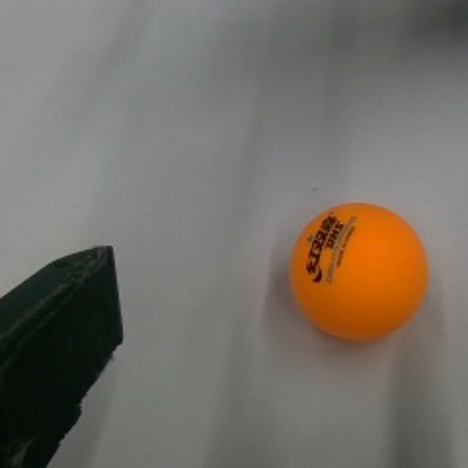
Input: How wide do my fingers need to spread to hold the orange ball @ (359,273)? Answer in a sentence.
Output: The width across the orange ball @ (359,273) works out to 3.8 cm.
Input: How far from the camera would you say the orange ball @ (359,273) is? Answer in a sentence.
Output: In this image, the depth of the orange ball @ (359,273) is roughly 11.1 cm.
